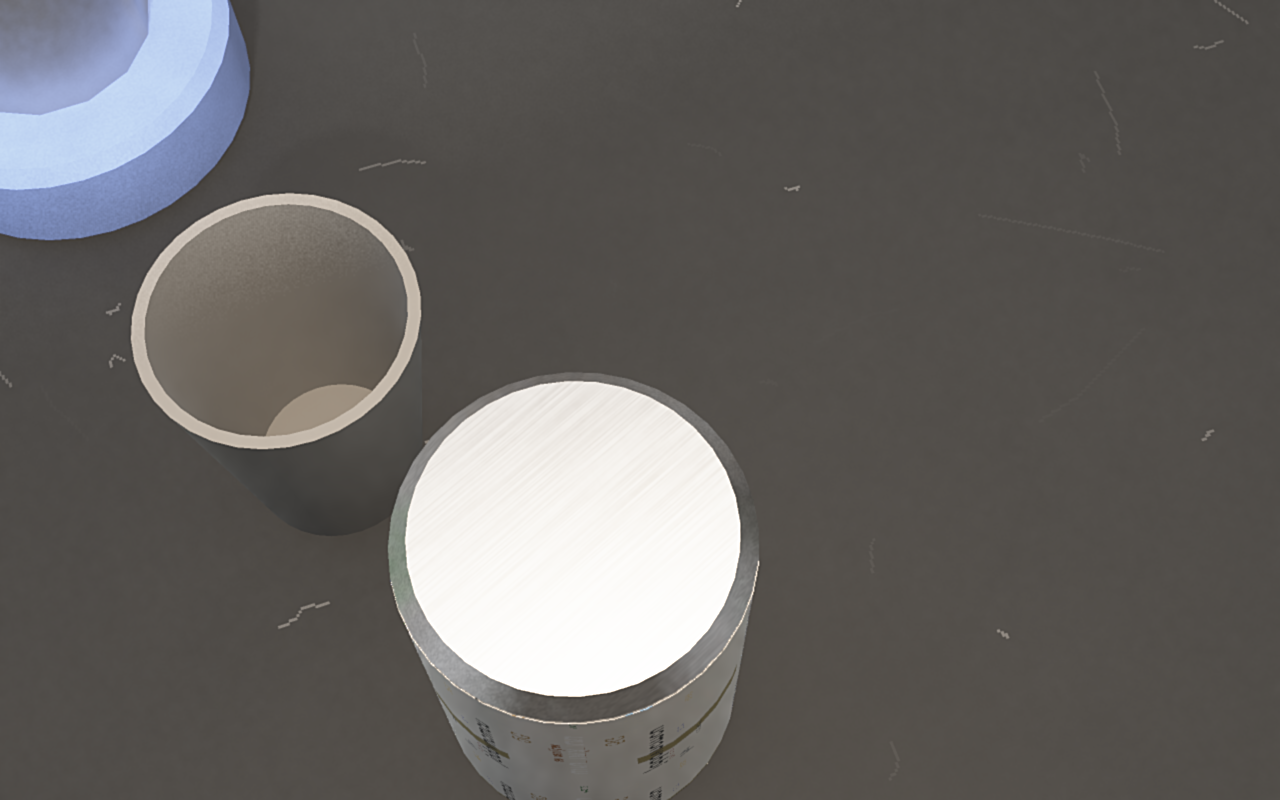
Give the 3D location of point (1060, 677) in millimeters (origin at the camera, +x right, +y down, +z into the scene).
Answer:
(109, 72, 419)

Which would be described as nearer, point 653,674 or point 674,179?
point 653,674

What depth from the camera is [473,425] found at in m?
0.330

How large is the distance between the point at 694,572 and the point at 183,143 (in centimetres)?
23.0

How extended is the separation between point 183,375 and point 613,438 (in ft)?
0.404

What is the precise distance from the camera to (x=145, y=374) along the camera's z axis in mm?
366

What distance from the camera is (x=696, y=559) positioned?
317 millimetres

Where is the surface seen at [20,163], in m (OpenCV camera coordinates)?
(-0.170, -0.065, 0.446)

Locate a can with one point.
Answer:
(578,585)

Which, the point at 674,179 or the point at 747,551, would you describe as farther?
the point at 674,179

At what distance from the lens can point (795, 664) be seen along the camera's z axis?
421 millimetres

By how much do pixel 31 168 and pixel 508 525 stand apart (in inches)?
8.20

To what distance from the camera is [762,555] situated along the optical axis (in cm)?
43.4

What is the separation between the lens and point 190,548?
436 millimetres

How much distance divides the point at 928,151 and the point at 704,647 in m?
0.227

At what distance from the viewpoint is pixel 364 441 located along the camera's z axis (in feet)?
1.235

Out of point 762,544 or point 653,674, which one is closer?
point 653,674

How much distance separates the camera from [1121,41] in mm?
505
